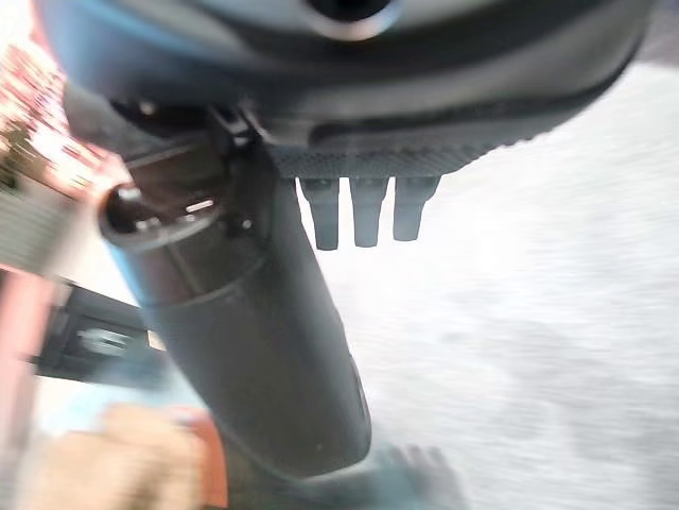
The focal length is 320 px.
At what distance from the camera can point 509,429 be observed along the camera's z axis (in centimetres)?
39.4

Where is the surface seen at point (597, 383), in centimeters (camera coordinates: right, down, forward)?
(29.6, 13.5, 35.9)

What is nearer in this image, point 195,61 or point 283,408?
point 195,61

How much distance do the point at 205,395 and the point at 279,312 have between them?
0.03 m

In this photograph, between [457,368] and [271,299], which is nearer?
[271,299]

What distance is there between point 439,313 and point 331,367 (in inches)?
18.60

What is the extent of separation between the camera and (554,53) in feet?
0.14

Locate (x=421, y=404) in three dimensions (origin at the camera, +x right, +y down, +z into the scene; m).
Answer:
(0.127, 0.211, 0.481)

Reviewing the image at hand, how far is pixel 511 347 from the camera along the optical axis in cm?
43.2

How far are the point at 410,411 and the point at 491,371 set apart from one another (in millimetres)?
139

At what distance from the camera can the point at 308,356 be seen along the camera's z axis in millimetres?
75

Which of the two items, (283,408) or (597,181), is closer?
(283,408)

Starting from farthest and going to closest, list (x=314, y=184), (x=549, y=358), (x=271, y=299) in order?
(x=549, y=358) > (x=314, y=184) > (x=271, y=299)

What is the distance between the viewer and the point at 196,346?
0.06 metres

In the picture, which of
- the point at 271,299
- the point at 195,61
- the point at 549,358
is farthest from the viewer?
the point at 549,358

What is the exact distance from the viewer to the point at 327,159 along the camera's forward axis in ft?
0.20

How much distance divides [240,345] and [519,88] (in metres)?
0.06

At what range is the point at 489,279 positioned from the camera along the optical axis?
49.3 centimetres

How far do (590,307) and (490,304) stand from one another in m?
0.12

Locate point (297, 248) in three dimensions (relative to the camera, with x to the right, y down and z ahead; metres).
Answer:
(-0.008, -0.003, 0.066)

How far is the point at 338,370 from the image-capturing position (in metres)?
0.09

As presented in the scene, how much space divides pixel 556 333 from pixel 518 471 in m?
0.17

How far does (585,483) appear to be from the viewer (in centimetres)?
33.2
